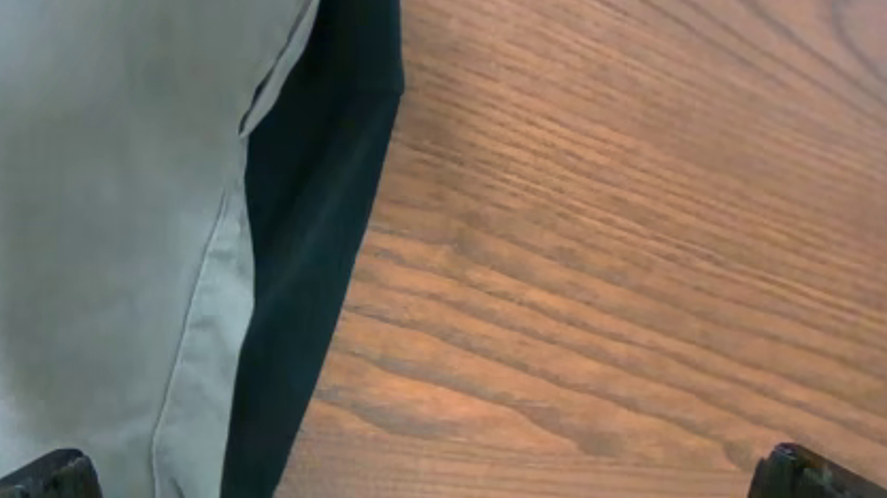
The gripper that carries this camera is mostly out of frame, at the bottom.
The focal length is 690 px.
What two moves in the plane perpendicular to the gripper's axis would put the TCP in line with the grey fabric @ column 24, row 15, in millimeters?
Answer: 108 mm to the left, 45 mm up.
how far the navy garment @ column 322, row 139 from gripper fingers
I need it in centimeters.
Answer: 15.5 cm.
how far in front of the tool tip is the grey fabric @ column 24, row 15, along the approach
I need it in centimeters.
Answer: 12.1 cm.
